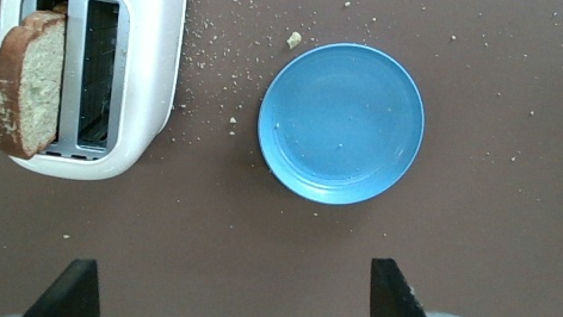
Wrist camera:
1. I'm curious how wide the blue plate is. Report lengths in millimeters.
Around 197 mm, I'd say.
